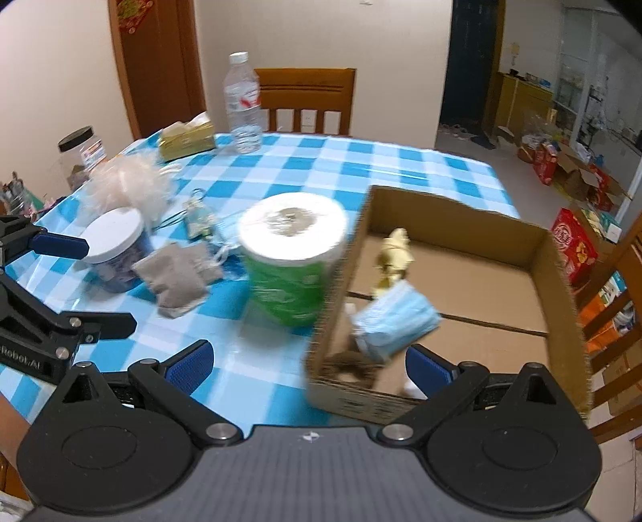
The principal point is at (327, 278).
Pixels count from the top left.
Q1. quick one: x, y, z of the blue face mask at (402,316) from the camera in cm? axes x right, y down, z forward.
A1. (8.1, 3.6, 25.9)

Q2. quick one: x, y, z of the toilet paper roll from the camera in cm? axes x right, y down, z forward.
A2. (-1.6, -3.3, 25.2)

